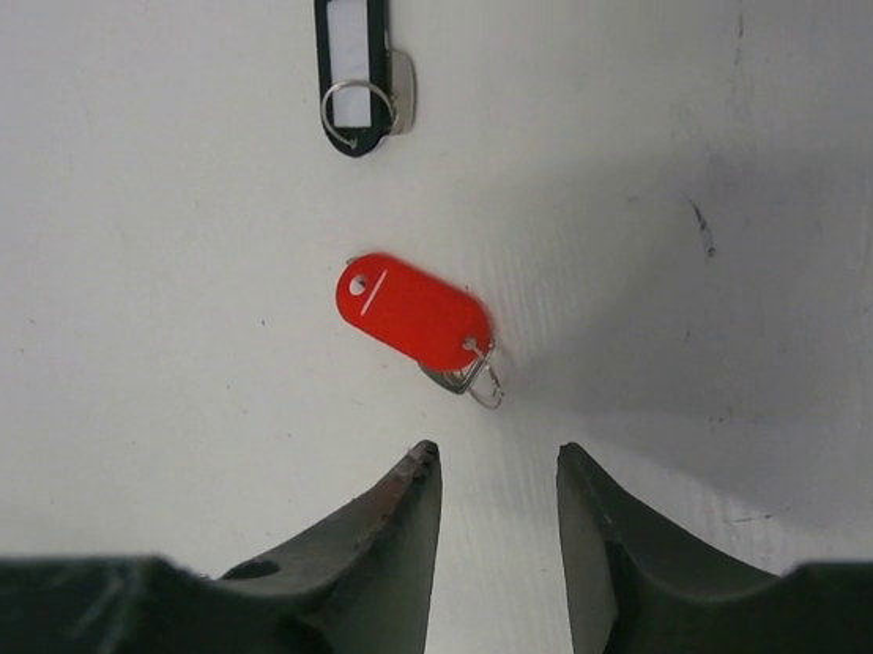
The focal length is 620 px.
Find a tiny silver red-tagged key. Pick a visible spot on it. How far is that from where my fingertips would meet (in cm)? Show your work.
Where the fingertips would meet: pixel (499, 455), depth ≈ 14.9 cm
Tiny silver red-tagged key: pixel (413, 311), depth ≈ 16.8 cm
Ahead = object depth - fingertip depth = 16.8 - 14.9 = 1.9 cm
Right of the fingertips ≈ -2.4 cm
Down from the fingertips ≈ -3.7 cm
Distance = √(ahead² + right² + down²) = √(1.9² + (-2.4)² + (-3.7)²) = 4.8 cm
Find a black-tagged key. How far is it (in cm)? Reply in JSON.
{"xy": [352, 71], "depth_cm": 15.5}
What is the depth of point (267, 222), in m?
0.20
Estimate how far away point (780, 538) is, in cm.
14.3
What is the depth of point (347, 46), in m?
0.15
